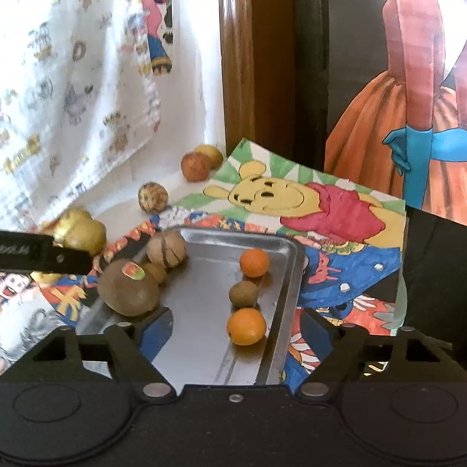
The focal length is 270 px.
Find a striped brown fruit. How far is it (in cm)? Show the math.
Location: (166, 249)
Edges: (145, 253), (186, 247)
Apparent span = √((186 - 145)² + (253 - 247)²) = 41 px
Real span ≈ 4.9 cm
Depth = focal length × real span / apparent span = 270 × 4.9 / 41 = 32.3 cm
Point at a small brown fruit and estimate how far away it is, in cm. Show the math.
Location: (243, 295)
Edges: (228, 296), (258, 293)
Apparent span = √((258 - 228)² + (296 - 293)²) = 30 px
Real span ≈ 2.9 cm
Depth = focal length × real span / apparent span = 270 × 2.9 / 30 = 26.1 cm
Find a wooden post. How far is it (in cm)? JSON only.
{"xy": [255, 72], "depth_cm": 46.7}
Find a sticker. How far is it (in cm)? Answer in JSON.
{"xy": [134, 272], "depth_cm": 24.6}
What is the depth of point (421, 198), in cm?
57.6
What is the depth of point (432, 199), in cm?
55.9
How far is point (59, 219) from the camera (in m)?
0.38
